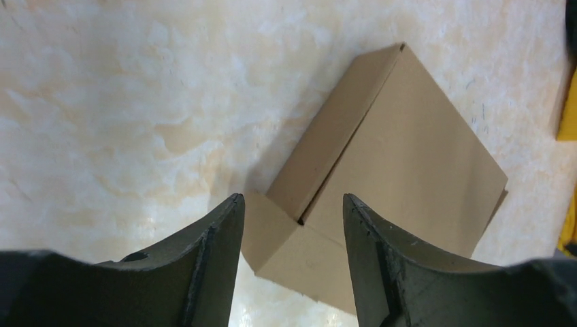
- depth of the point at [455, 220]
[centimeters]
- 33.2 centimeters.
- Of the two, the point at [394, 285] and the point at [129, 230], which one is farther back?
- The point at [129, 230].
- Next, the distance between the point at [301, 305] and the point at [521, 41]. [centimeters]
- 48.2 centimeters.
